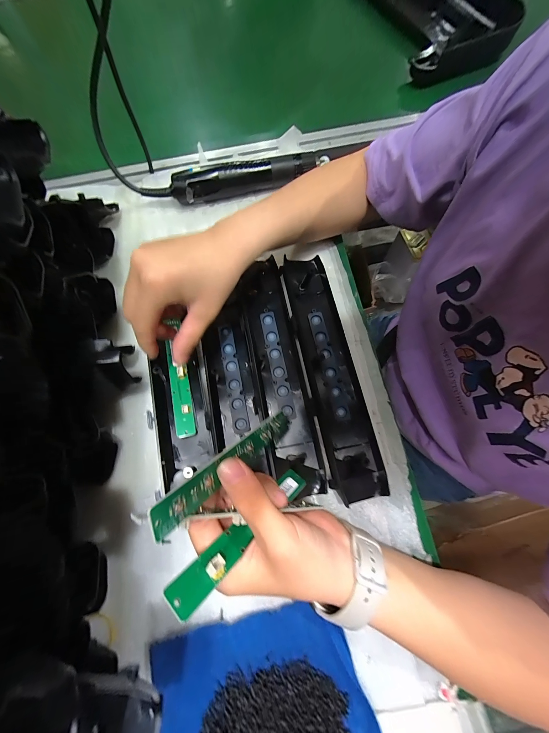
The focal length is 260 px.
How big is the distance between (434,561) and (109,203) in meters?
0.57

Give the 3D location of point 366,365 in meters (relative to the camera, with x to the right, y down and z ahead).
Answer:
(0.105, -0.001, 0.297)

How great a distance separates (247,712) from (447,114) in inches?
20.67

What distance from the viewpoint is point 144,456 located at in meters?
0.28

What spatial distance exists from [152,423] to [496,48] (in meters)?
0.75

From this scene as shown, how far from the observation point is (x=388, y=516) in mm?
250

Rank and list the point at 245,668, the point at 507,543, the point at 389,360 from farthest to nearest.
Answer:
1. the point at 507,543
2. the point at 389,360
3. the point at 245,668

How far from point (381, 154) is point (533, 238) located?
179 mm

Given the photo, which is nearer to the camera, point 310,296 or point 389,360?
point 310,296

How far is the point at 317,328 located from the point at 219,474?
200 mm

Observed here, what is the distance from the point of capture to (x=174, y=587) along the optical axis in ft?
0.45

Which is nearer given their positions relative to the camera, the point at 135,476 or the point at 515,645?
the point at 515,645

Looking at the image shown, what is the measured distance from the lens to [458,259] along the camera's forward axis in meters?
0.24

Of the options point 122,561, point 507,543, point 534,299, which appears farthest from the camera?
point 507,543

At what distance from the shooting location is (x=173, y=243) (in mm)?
215

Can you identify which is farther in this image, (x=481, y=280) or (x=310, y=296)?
(x=310, y=296)

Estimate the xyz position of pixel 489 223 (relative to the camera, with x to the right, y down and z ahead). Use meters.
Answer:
(0.176, -0.117, 0.212)

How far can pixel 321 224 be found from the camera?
29.1cm

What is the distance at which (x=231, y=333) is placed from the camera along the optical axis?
1.005 feet

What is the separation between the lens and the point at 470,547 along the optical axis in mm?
628

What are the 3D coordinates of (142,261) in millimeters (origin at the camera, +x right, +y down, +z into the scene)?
(-98, -78, 194)

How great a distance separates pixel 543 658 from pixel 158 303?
1.251 feet

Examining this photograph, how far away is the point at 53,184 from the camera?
395 millimetres
